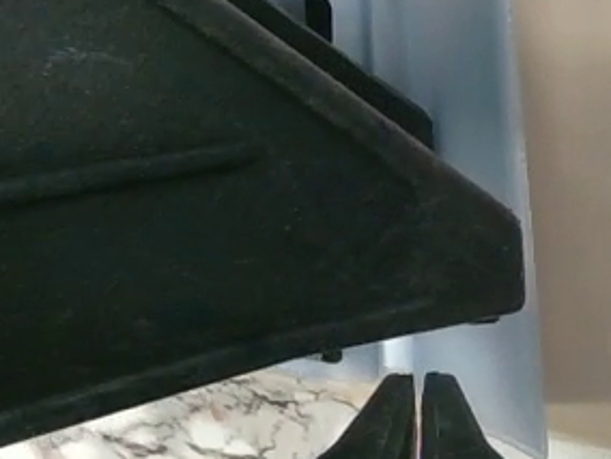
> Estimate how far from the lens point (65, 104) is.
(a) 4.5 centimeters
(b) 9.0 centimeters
b
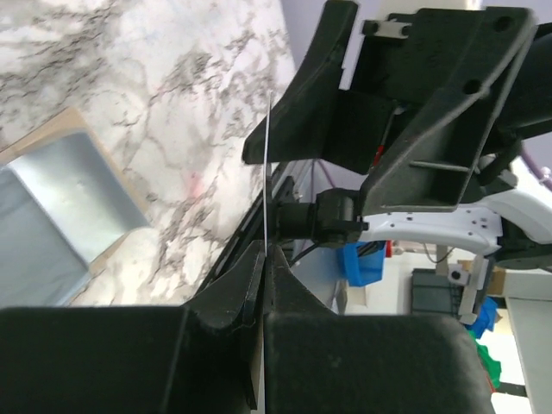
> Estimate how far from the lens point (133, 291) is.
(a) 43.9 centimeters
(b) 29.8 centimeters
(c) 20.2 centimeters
b
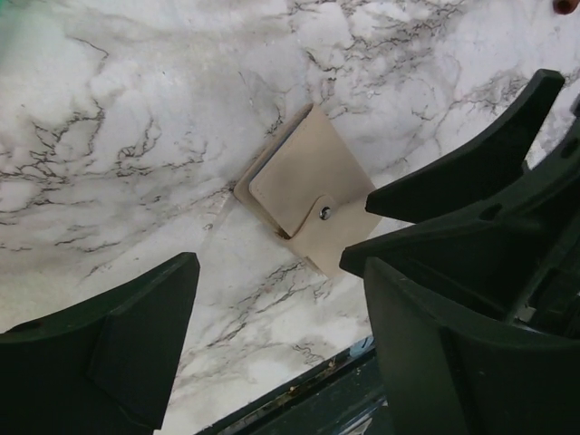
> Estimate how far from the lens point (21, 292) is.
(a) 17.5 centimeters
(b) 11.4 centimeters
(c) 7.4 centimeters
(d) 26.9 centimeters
a
